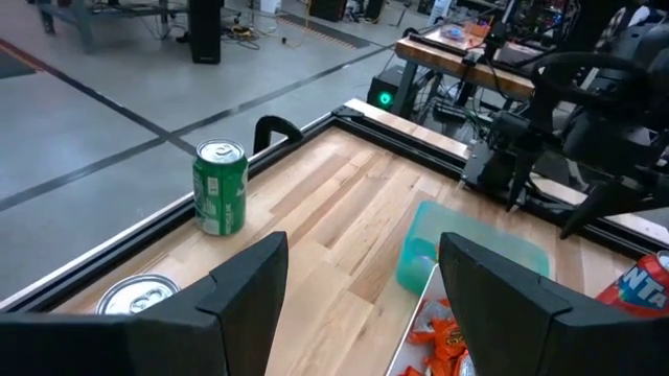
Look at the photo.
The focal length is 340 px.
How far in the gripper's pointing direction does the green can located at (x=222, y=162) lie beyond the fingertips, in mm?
279 mm

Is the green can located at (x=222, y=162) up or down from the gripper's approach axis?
Down

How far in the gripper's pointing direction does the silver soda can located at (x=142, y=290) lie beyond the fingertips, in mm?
113 mm

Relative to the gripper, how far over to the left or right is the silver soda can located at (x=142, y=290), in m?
Left: 0.155 m

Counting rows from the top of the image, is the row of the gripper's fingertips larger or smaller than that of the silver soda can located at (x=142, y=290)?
Smaller

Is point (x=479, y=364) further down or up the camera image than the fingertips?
Down

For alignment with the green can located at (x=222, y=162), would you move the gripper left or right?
Left

